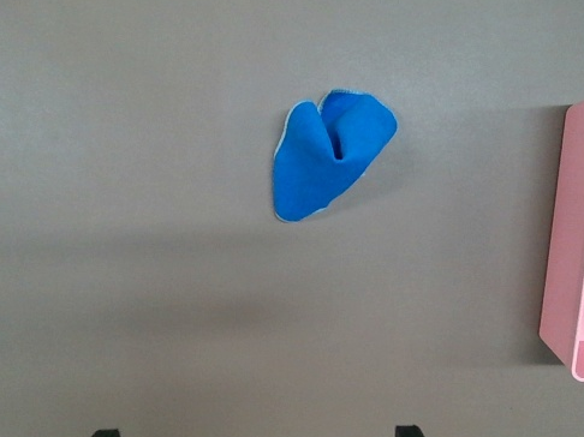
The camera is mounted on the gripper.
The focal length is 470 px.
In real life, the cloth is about 17.8 cm long.
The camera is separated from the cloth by 49.0 cm.
